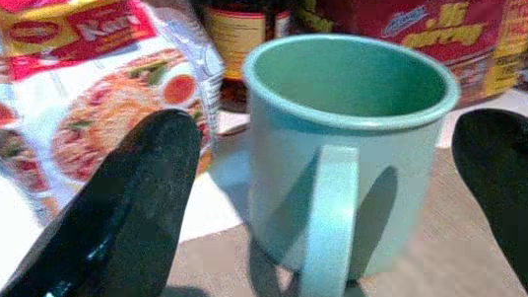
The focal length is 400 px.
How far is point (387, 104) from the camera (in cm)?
19.2
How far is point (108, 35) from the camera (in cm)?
17.1
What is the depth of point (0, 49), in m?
0.147
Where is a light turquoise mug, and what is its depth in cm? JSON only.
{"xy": [372, 145], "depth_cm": 13.1}
